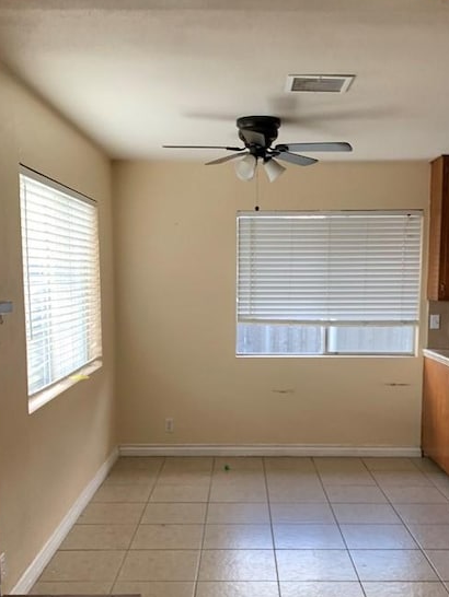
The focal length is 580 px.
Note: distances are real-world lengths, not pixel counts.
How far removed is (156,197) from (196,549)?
287 centimetres

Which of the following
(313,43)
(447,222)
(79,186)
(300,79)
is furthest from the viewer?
(447,222)

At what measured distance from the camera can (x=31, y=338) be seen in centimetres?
305

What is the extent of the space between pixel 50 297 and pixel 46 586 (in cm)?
155

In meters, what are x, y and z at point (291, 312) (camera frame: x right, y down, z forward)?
(0.58, 0.12, 4.96)

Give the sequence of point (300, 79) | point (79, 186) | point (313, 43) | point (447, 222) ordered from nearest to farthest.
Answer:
point (313, 43) < point (300, 79) < point (79, 186) < point (447, 222)

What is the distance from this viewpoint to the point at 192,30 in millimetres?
2257

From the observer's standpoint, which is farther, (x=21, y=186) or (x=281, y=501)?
(x=281, y=501)

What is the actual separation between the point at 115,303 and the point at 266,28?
3.07 m

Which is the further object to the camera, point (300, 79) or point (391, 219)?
point (391, 219)

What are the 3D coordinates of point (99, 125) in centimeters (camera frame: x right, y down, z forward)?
(-78, -107, 373)

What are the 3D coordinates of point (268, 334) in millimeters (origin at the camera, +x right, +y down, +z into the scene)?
(383, 312, 4978)

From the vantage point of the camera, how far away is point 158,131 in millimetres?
3867

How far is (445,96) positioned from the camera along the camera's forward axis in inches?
121

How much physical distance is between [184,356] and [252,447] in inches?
38.9

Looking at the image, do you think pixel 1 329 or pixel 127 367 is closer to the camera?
pixel 1 329

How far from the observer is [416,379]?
4.90m

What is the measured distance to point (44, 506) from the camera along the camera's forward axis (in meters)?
3.08

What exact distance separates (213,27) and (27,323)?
5.42ft

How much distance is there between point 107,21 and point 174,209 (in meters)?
2.72

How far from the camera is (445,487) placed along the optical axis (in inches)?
164

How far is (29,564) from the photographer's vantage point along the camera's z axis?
2.81m

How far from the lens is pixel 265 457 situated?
490 cm
